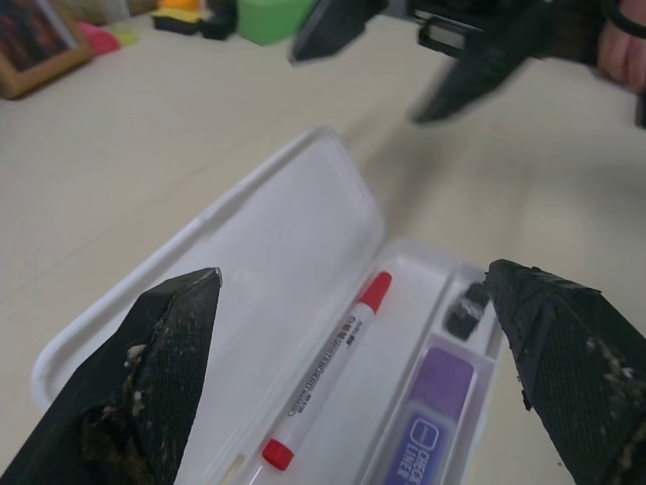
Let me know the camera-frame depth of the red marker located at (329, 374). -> 230 mm
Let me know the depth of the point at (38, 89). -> 495 mm
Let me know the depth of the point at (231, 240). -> 198 mm
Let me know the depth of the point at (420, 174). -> 383 mm
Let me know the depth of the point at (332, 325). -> 251 mm
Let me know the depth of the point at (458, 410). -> 219 mm
